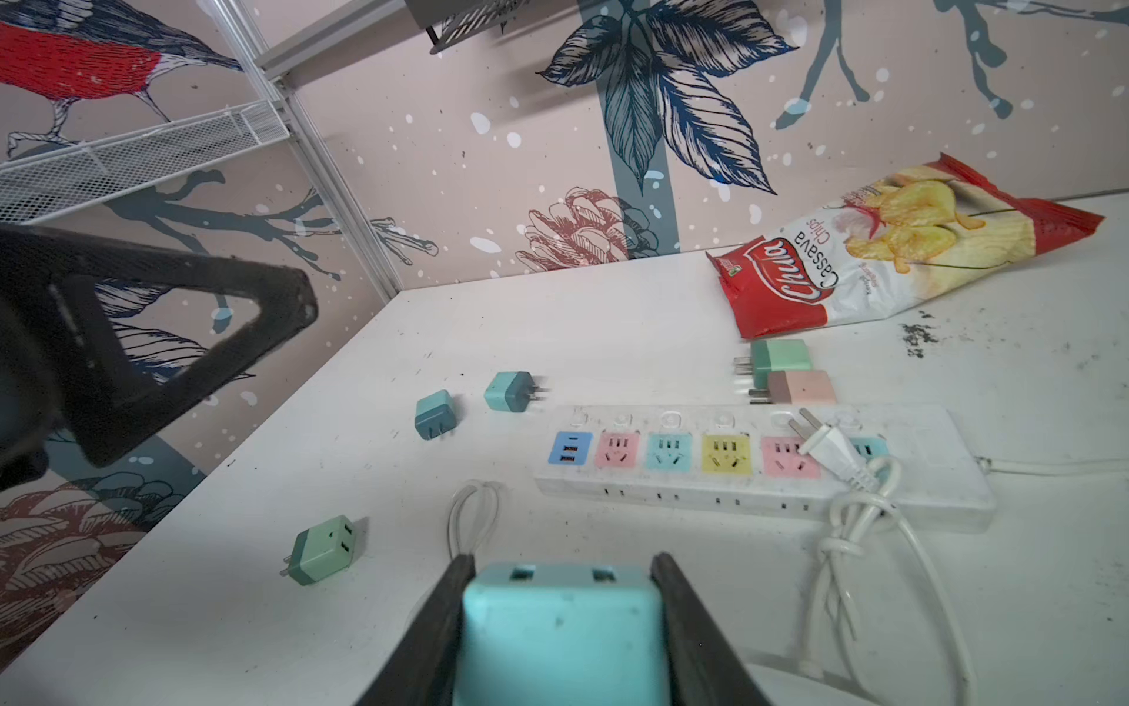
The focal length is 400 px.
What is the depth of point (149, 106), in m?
0.563
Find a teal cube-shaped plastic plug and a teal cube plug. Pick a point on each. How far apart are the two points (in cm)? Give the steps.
Teal cube-shaped plastic plug: at (511, 388), depth: about 44.2 cm
Teal cube plug: at (778, 354), depth: about 36.2 cm
Gap in the image plane: about 25.6 cm
Depth gap = 44.2 - 36.2 = 8.0 cm
Distance = sqrt(gap in the image plane^2 + depth gap^2) = sqrt(25.6^2 + 8.0^2) = 26.8 cm
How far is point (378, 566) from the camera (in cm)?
35.1
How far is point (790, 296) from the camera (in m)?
0.411
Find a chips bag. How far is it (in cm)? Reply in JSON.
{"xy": [927, 229], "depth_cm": 37.6}
